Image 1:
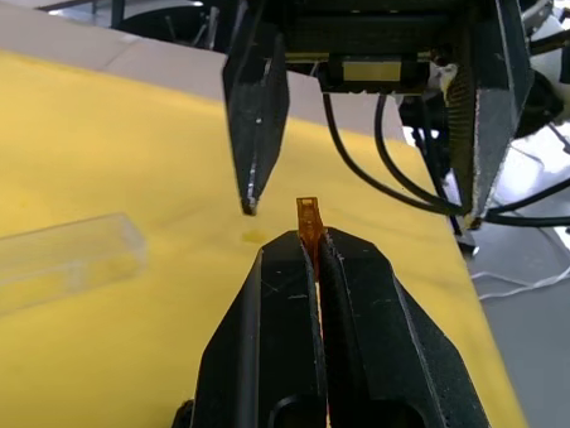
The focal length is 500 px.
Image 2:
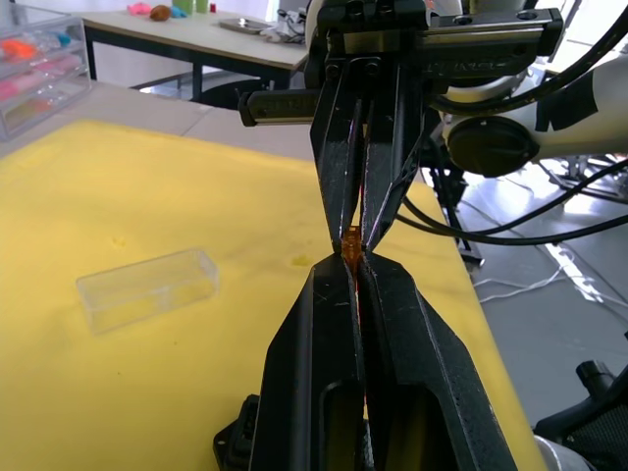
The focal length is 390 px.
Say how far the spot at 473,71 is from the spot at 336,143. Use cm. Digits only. 7.2
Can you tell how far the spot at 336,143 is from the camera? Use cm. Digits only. 11.8
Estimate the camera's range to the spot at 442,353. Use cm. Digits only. 6.4
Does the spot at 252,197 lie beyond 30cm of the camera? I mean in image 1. No
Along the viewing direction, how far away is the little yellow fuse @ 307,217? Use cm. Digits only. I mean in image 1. 10.2
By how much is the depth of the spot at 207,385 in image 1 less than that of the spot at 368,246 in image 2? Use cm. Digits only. 3.6
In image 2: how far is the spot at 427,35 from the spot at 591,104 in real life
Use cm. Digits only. 21.2
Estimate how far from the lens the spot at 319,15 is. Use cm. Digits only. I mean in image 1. 15.9
